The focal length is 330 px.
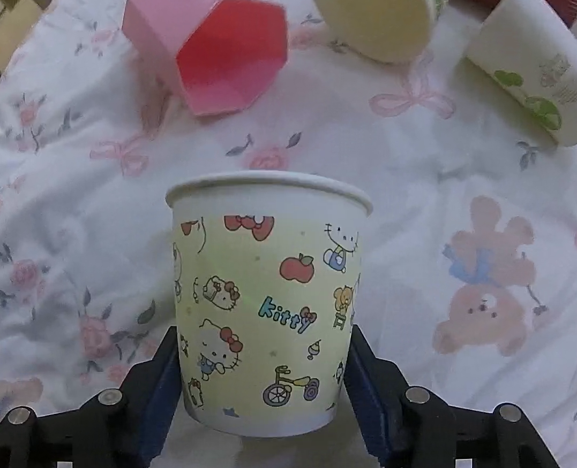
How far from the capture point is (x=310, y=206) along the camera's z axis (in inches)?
3.25

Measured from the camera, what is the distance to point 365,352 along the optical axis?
9.7 cm

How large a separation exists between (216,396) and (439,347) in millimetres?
88

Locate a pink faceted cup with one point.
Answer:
(218, 49)

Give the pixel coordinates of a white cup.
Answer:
[540, 70]

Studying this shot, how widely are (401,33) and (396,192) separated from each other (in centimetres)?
8.3

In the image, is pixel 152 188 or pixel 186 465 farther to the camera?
pixel 152 188

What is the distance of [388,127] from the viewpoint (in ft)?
0.499

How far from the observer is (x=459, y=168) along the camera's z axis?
14.3 cm

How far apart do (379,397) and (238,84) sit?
0.497 feet

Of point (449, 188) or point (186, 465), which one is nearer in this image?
point (186, 465)

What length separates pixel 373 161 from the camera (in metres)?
0.148

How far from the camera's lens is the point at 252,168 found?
153mm

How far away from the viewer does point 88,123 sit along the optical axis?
17.1 cm

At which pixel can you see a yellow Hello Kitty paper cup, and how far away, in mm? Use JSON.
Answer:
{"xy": [267, 306], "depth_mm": 80}

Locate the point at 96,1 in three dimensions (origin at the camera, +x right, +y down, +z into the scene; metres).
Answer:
(-0.168, -0.216, 0.206)

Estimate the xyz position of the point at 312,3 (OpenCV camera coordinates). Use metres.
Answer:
(0.019, -0.155, 0.181)

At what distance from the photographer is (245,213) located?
8.0 centimetres

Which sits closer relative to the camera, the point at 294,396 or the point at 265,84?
the point at 294,396

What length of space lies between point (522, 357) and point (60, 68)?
341mm
